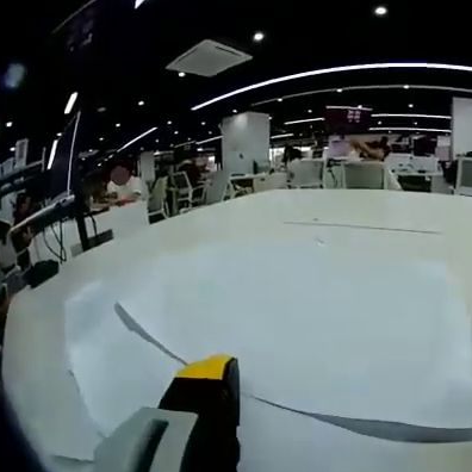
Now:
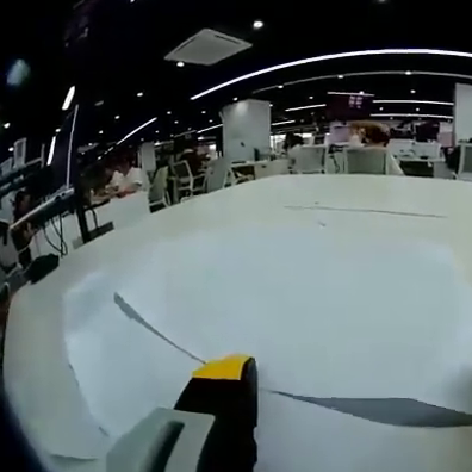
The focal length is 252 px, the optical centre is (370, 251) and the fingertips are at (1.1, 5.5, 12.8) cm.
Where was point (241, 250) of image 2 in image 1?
[240, 265]
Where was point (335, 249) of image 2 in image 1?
[333, 266]
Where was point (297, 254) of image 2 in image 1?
[295, 270]
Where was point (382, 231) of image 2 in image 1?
[379, 248]
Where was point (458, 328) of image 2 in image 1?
[450, 344]
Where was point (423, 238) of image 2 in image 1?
[420, 255]
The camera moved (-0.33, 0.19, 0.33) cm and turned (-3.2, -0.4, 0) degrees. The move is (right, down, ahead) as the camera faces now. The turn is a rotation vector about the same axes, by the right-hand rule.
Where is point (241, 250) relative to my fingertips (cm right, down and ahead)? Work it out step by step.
In image 1: (240, 265)
Lens distortion: too large to triangulate
Estimated depth ≈ 27.7 cm
Right of the camera ≈ -15.6 cm
Down from the camera ≈ -0.1 cm
From the fingertips = (right, down, depth) - fingertips = (-15.6, -0.1, 27.7) - (1.1, 5.5, 12.8) = (-16.7, -5.6, 14.9) cm
Is that point where the fingertips would close? no
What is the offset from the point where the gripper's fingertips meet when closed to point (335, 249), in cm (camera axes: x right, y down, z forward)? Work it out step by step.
In image 1: (333, 266)
Lens distortion: small
Corrected for the turn = (333, 266) rotated by (3.2, 0.4, 0) degrees = (335, 252)
Parallax in y = 252 - 249 = 3 px, too small to triangulate
Estimated depth ≈ 28.0 cm
Right of the camera = (x - centre x) · depth / focal length = (335 - 370) · 28.0 / 252 = -3.9 cm
Down from the camera = (y - centre y) · depth / focal length = (249 - 251) · 28.0 / 252 = -0.2 cm
From the fingertips = (right, down, depth) - fingertips = (-3.9, -0.2, 28.0) - (1.1, 5.5, 12.8) = (-5.0, -5.7, 15.2) cm
Is that point where the fingertips would close? no
